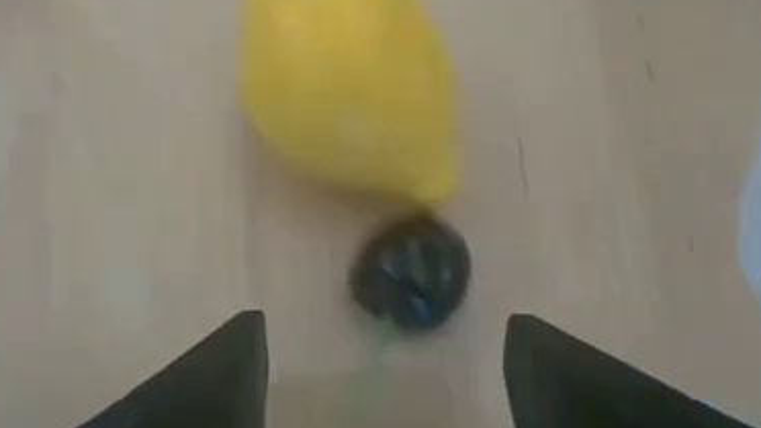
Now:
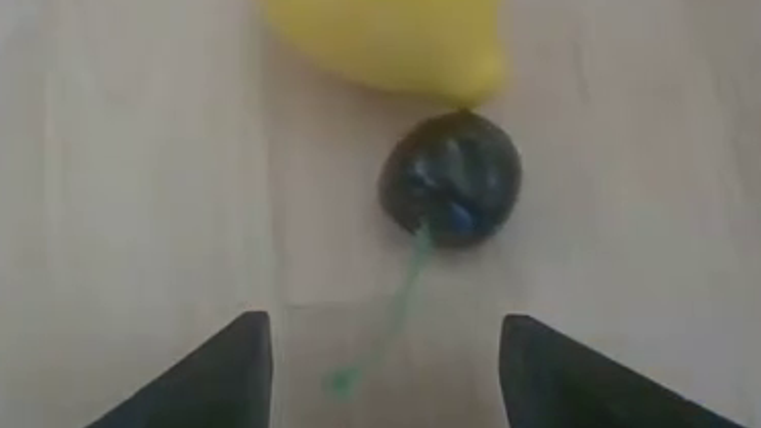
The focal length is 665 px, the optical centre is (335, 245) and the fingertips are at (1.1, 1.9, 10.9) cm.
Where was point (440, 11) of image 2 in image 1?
[403, 136]
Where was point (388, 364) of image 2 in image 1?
[360, 427]
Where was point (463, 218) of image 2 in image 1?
[421, 308]
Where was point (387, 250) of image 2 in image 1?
[356, 330]
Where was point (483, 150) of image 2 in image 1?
[440, 251]
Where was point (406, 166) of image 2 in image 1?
[374, 261]
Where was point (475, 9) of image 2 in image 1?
[433, 132]
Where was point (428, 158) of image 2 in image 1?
[393, 256]
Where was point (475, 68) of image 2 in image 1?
[434, 177]
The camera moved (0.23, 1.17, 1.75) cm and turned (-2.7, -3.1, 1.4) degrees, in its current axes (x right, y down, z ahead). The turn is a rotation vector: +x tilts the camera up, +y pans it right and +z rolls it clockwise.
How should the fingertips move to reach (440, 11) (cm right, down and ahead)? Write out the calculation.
Same point in image 1: (403, 136)
Lens distortion: small
Without the rotation = (403, 136) rotated by (2.7, 3.1, -1.4) degrees = (437, 101)
Parallax in y = 101 - 11 = 90 px
Pixels from centre = 101 - 245 = -144 px
Depth = (focal length * move down - pixels from centre * move ahead) / parallax = (665 * 1.17 - (-144) * 1.75) / 90 = (778.05 - (-252)) / 90 = 1030.05 / 90 = 11.4 cm
Right of the camera = (x - centre x) * depth / focal length = (440 - 335) * 11.4 / 665 = 1.8 cm
Down from the camera = (y - centre y) * depth / focal length = (11 - 245) * 11.4 / 665 = -4.0 cm
Offset = (right, down, depth) - fingertips = (1.8, -4.0, 11.4) - (1.1, 1.9, 10.9) = (0.7, -5.9, 0.5) cm
Between the fingers? no
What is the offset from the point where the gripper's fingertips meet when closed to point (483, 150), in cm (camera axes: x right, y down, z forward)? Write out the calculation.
Same point in image 1: (440, 251)
Lens distortion: small
Without the rotation = (440, 251) rotated by (2.7, 3.1, -1.4) degrees = (477, 217)
Parallax in y = 217 - 150 = 67 px
Pixels from centre = 217 - 245 = -28 px
Depth = (focal length * move down - pixels from centre * move ahead) / parallax = (665 * 1.17 - (-28) * 1.75) / 67 = (778.05 - (-49)) / 67 = 827.05 / 67 = 12.3 cm
Right of the camera = (x - centre x) * depth / focal length = (483 - 335) * 12.3 / 665 = 2.7 cm
Down from the camera = (y - centre y) * depth / focal length = (150 - 245) * 12.3 / 665 = -1.8 cm
Offset = (right, down, depth) - fingertips = (2.7, -1.8, 12.3) - (1.1, 1.9, 10.9) = (1.6, -3.7, 1.4) cm
Between the fingers? no
